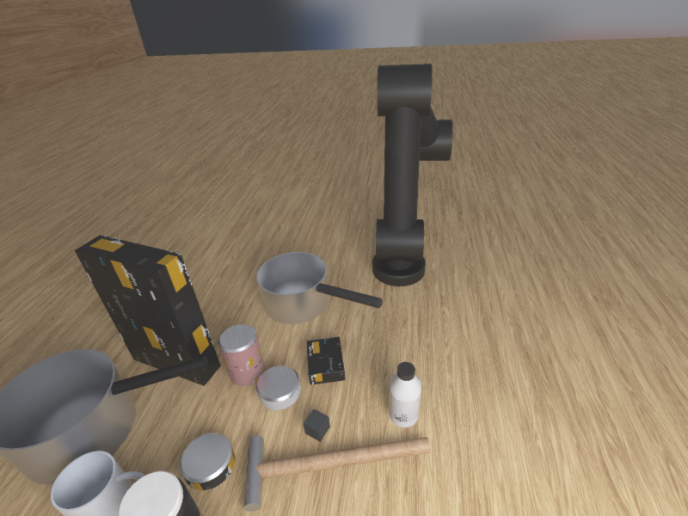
<question>What's the depth of the bottle near 404,396 in this frame? Report lengths in mm. Leave out the unit.</question>
<answer>668</answer>
<question>what is distance between the box near 325,360 and the mug near 89,483
Report lengths in mm. Leave out the unit.</question>
<answer>444</answer>
<question>If I drew a straight line from the can near 278,387 to the bottle near 404,396, how long would it be? Report lengths in mm. Leave out the unit.</question>
<answer>248</answer>
<question>Any idea how far the spot at pixel 326,176 is from the spot at pixel 395,415? Report lengths in mm. Leave out the unit.</question>
<answer>1128</answer>
<question>Looking at this photo, what's the depth of the can near 278,387? Report lengths in mm. Leave out the unit.</question>
<answer>763</answer>
<question>Please report the distance between the lens and the mug near 89,483. Report lengths in mm. Leave out the unit.</question>
<answer>652</answer>
